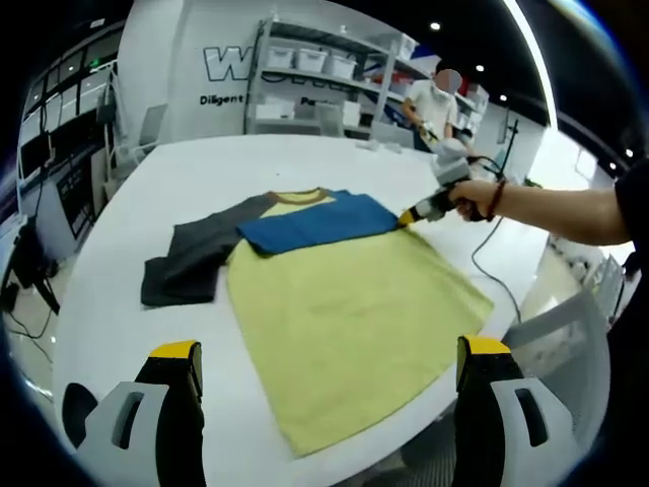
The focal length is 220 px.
Give me the range from the camera to the person seen at column 437, row 102. In cm, please. Write numbers in words. -> one hundred thirty-five centimetres
Give me the range from the camera to the yellow T-shirt seen at column 350, row 315. In cm, please. Write numbers in words. -> twenty-four centimetres
Say which is more distant from the camera: the surface at column 285, row 255 or the surface at column 425, row 331. -> the surface at column 285, row 255
The surface at column 321, row 81 is it farther from camera than the surface at column 149, row 214? -> yes
For this image, determine the depth of the surface at column 369, row 93. In cm, please. Write numbers in words. -> two hundred sixty-three centimetres
From the camera's point of view, is the surface at column 173, row 214 more than 19 centimetres away? -> yes
